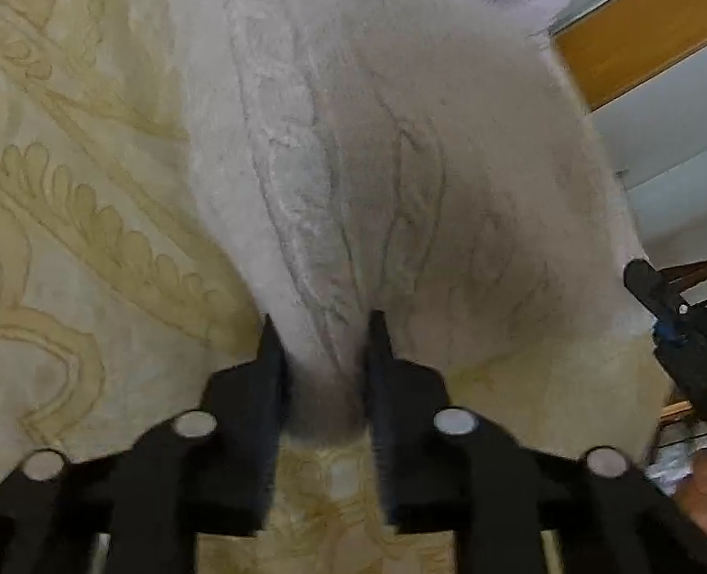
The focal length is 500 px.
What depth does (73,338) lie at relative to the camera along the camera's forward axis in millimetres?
102

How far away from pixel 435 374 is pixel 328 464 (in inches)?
2.29

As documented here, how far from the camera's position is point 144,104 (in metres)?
0.131

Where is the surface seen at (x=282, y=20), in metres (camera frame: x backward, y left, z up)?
(-0.117, 0.018, 0.070)

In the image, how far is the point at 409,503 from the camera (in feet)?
0.236

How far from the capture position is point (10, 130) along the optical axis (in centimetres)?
10.0

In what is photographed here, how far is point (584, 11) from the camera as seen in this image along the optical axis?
1.406m

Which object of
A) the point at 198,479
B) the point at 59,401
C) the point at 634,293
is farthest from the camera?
the point at 634,293

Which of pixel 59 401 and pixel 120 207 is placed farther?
pixel 120 207

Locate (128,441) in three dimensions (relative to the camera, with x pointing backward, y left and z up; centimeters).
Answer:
(-10.4, 5.1, -3.8)

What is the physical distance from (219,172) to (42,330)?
57 millimetres

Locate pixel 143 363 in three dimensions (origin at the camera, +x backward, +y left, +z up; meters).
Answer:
(-0.113, 0.050, -0.020)

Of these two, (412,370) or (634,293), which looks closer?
(412,370)

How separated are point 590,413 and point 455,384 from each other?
0.146m

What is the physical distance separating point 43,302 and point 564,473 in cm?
11.2

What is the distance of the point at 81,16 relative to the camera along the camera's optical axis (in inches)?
4.77

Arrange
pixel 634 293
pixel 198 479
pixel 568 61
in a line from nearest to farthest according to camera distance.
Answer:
pixel 198 479
pixel 634 293
pixel 568 61

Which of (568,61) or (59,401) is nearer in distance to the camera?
(59,401)

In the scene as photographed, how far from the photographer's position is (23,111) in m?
0.104

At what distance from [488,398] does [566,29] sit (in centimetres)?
170.5

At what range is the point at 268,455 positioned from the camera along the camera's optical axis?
0.080 meters

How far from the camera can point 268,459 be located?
8.0 centimetres

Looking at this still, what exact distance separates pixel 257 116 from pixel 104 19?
0.234ft
